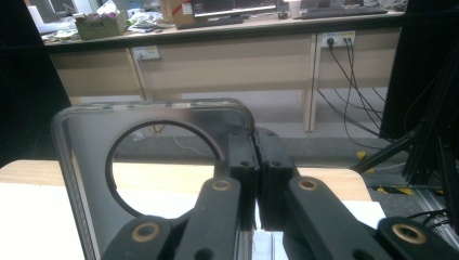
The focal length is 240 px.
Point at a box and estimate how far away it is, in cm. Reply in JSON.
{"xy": [105, 27], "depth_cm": 153.7}
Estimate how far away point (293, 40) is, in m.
1.42
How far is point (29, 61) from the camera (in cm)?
115.5
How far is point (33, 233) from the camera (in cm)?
35.9
